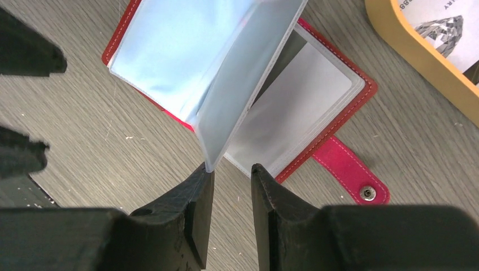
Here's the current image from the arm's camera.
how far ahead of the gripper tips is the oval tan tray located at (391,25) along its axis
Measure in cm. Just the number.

3.1

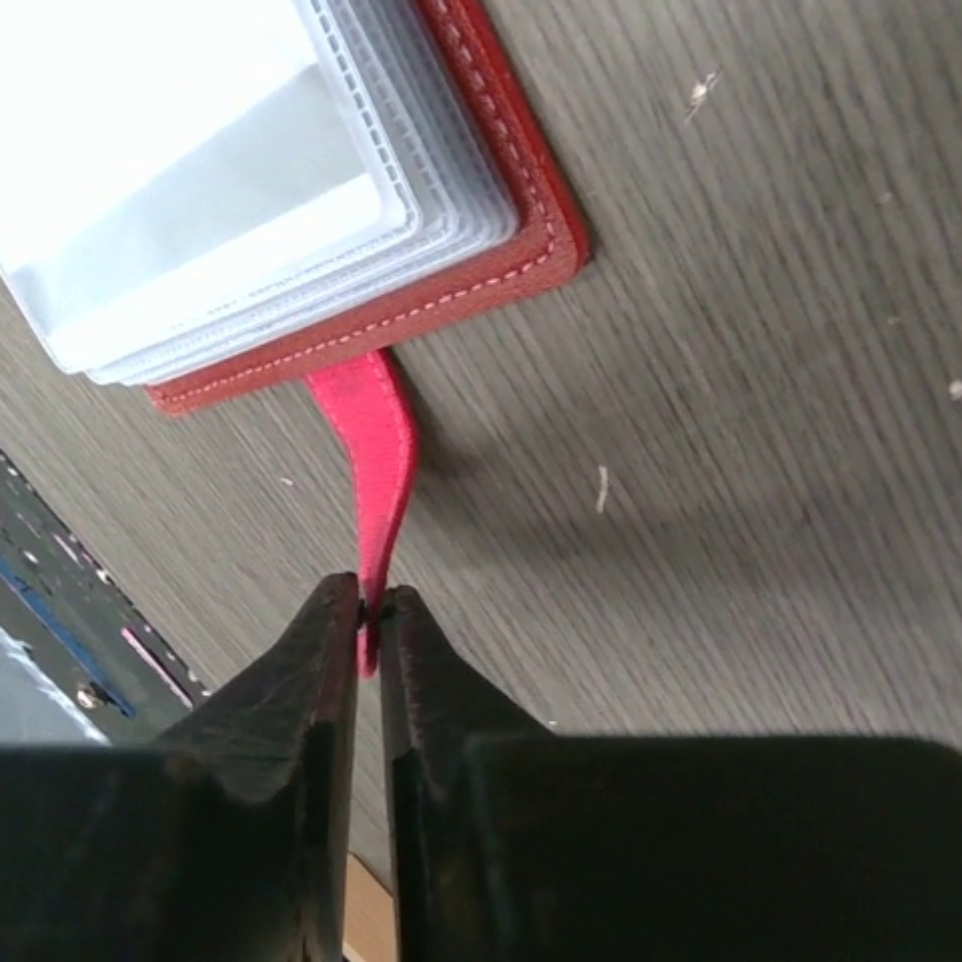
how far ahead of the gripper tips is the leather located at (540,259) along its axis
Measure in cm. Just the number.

1.2

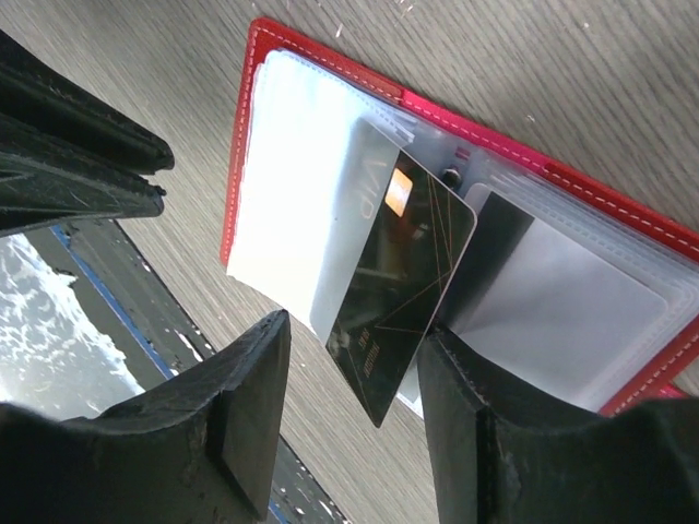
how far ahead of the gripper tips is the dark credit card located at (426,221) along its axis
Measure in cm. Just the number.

0.7

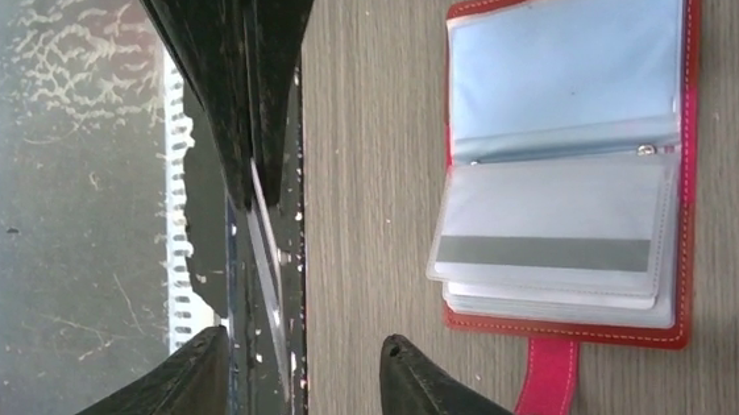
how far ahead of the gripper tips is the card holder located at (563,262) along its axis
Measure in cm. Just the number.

7.1

